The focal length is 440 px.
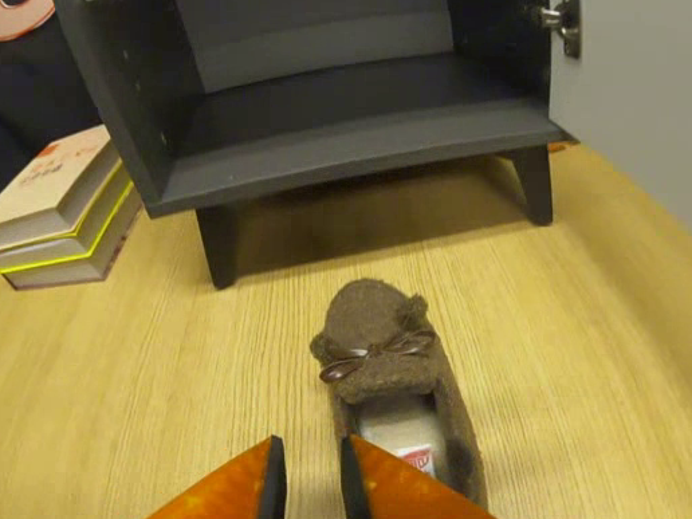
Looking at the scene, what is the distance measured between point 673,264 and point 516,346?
0.182 meters

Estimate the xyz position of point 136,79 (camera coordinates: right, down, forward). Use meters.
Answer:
(-0.156, -0.159, 0.282)

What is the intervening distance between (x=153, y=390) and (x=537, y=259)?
0.333m

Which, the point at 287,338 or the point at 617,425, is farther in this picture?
the point at 287,338

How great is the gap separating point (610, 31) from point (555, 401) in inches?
10.47

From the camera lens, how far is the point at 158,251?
446 millimetres

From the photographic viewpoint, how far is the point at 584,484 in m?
0.197

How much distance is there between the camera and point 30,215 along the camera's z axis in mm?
359

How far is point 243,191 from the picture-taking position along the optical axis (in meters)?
0.299

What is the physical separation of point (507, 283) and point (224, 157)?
0.253m

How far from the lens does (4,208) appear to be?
15.20 inches

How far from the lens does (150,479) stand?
24.2cm

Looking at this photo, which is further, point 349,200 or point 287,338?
point 349,200

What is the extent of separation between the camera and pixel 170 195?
0.995 feet

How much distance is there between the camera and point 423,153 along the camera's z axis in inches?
11.54

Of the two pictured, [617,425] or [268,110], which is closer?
[617,425]

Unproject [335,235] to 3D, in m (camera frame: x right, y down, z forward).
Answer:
(-0.009, -0.026, 0.412)

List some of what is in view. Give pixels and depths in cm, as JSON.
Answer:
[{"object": "metal hinge", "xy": [565, 20], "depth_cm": 22.9}, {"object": "shoe cabinet", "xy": [305, 32], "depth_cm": 45.3}]
